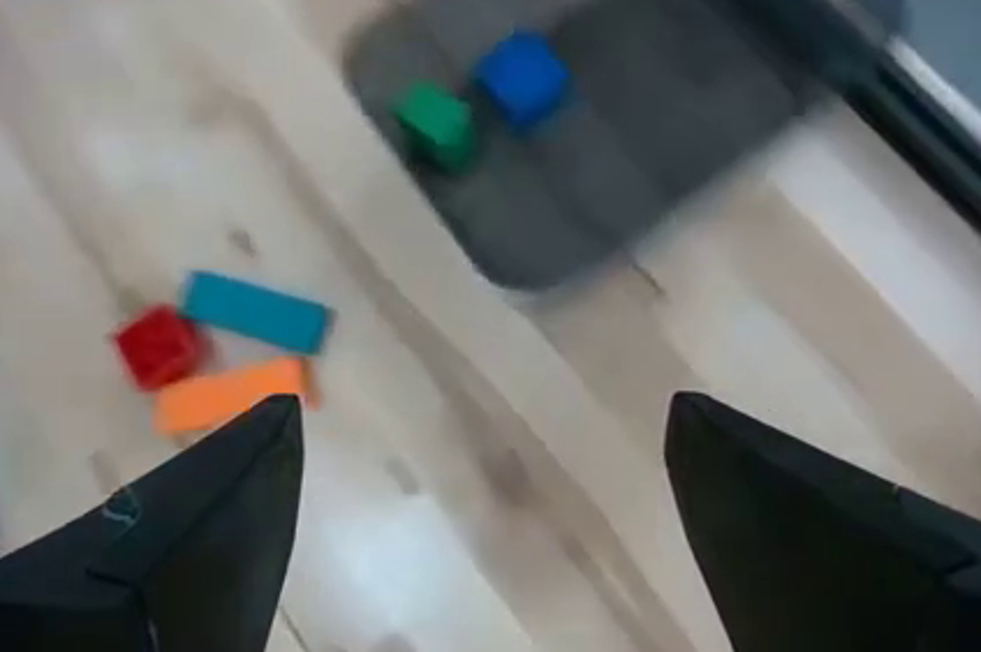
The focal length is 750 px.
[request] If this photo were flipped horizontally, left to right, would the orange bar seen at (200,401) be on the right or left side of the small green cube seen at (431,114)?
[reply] Right.
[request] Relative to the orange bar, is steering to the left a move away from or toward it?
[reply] Toward.
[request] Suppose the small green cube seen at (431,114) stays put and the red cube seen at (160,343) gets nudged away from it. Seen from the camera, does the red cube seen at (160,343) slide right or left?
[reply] Left.
